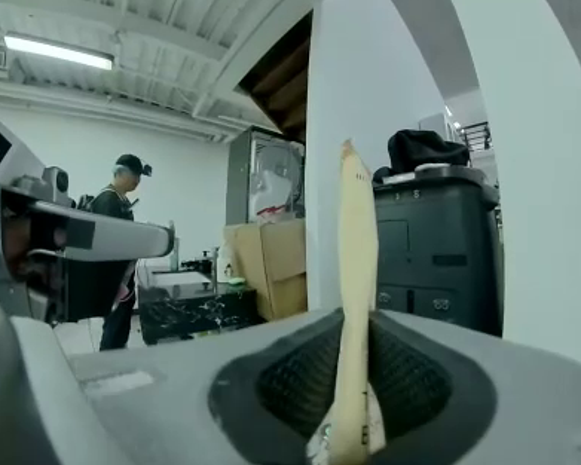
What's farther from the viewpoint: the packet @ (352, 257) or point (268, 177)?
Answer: point (268, 177)
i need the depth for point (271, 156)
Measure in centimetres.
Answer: 191 centimetres
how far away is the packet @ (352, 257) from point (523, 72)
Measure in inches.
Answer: 20 inches
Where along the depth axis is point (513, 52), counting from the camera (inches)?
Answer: 8 inches
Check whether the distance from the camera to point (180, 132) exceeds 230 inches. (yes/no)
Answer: no
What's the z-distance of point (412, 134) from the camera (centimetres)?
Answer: 78 centimetres
